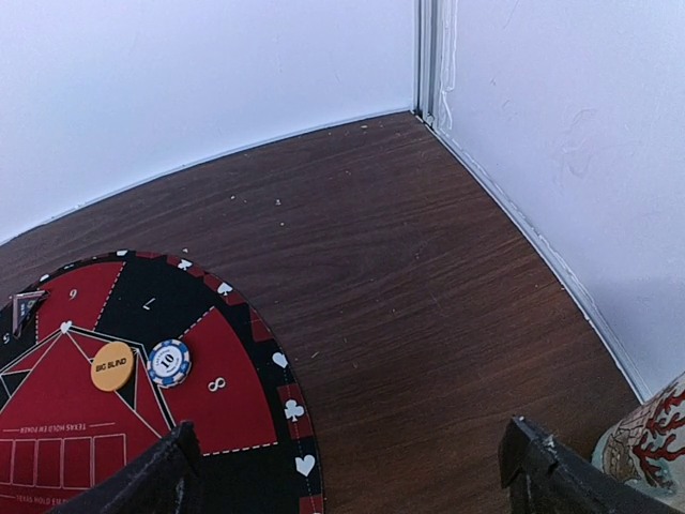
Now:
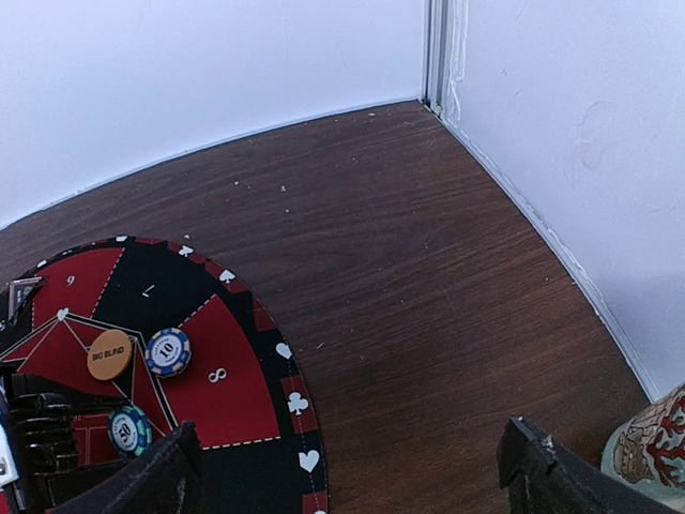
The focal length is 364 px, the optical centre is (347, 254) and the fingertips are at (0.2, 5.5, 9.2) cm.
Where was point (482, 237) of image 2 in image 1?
[472, 246]
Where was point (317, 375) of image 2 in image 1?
[312, 383]
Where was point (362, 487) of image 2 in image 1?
[356, 490]
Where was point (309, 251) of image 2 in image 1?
[304, 263]
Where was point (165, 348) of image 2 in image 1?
[166, 359]
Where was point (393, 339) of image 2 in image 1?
[385, 348]
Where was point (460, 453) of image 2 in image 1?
[451, 456]
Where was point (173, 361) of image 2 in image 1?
[174, 371]
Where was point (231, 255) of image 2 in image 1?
[228, 268]
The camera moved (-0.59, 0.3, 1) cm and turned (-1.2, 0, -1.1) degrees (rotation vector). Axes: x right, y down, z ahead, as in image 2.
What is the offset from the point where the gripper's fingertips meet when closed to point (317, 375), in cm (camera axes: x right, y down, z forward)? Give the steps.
In image 1: (312, 383)
Lens distortion: small
Without the rotation = (312, 383) rotated by (1.2, 0, 1.1) degrees = (310, 374)
Disparity in x = 310 - 317 = -7 px, too small to triangulate
Depth by eye: about 24.8 cm
Right of the camera: about -2.1 cm
Down from the camera: about 8.6 cm
Offset = (right, down, depth) - fingertips = (-2.1, 8.6, 24.8) - (0.2, 5.5, 9.2) = (-2.3, 3.1, 15.6) cm
Is that point where the fingertips would close? no
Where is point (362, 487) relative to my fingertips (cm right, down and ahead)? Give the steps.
In image 1: (356, 490)
Lens distortion: significant, but it mostly cancels in the depth
Without the rotation = (356, 490) rotated by (1.2, 0, 1.1) degrees = (351, 479)
Disparity in x = 351 - 362 = -11 px
Pixels from centre = 351 - 347 = 4 px
Depth = (focal length * move right - pixels from centre * move ahead) / disparity = (364 * (-0.59) - 4 * 1) / (-11) = (-214.76 - 4) / (-11) = -218.76 / (-11) = 19.9 cm
Right of the camera: about 0.9 cm
Down from the camera: about 14.9 cm
Offset = (right, down, depth) - fingertips = (0.9, 14.9, 19.9) - (0.2, 5.5, 9.2) = (0.7, 9.4, 10.7) cm
Is that point where the fingertips would close? no
